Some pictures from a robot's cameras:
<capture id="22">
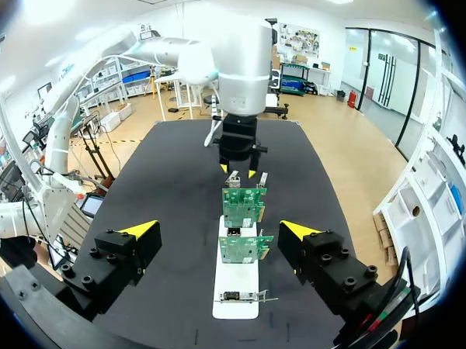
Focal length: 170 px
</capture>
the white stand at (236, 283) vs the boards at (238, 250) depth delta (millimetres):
43
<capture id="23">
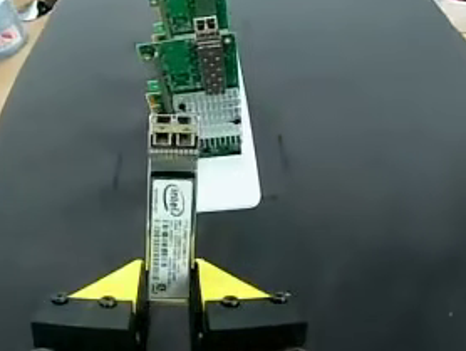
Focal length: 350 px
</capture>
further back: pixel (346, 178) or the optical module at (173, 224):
pixel (346, 178)
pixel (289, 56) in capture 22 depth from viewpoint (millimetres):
3143
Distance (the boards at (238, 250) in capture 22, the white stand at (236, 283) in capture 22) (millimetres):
106
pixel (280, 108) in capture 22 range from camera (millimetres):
2250
